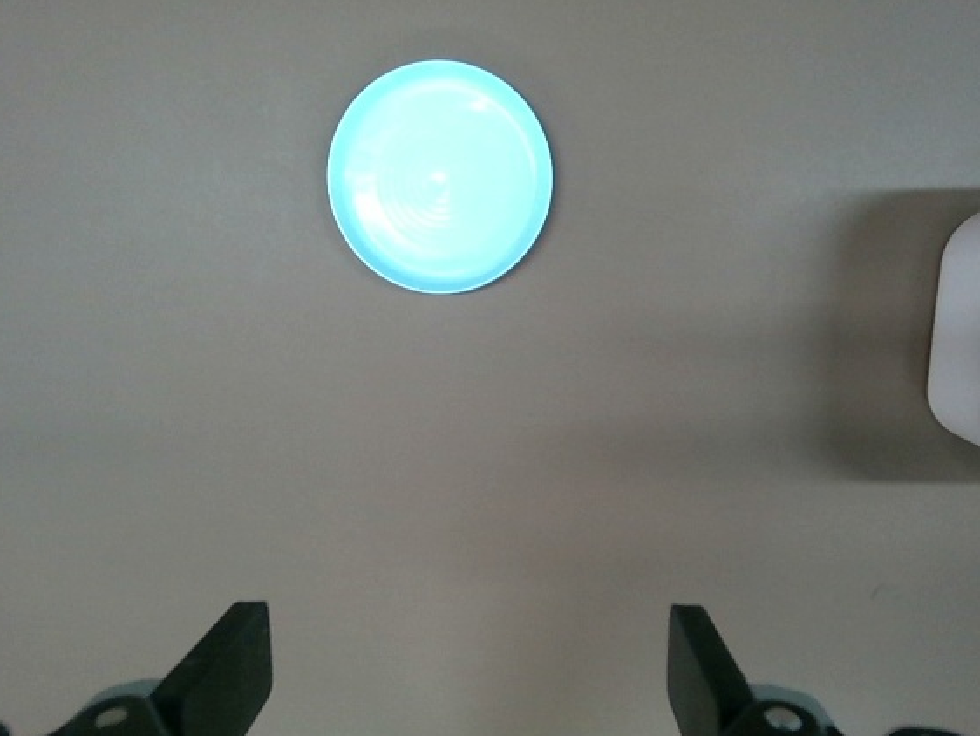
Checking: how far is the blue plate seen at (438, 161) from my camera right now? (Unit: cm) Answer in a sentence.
Along the camera's viewing axis, the blue plate seen at (438, 161) is 56.2cm out.

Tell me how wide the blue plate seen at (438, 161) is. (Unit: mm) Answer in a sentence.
Side to side, the width of the blue plate seen at (438, 161) is about 184mm.

